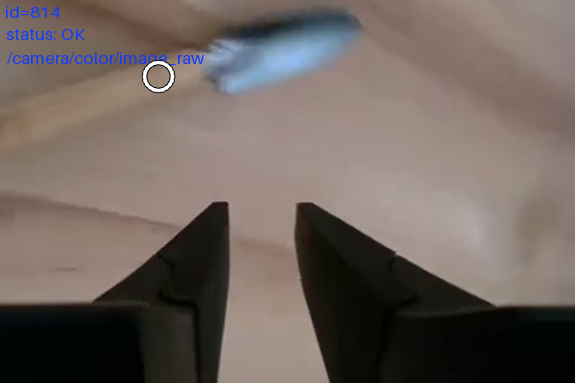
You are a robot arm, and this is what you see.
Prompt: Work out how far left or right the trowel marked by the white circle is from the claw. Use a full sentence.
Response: The side-to-side move that centers the gripper on the trowel marked by the white circle is 4 cm to the left.

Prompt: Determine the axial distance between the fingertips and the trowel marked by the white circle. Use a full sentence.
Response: Ignoring sideways offset, the trowel marked by the white circle is ahead of the fingertips along the gripper's pointing direction by 6 cm.

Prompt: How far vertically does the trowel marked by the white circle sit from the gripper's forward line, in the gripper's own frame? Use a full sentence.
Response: The up/down offset of the trowel marked by the white circle from the tool axis, in the gripper frame, is 3 cm up.

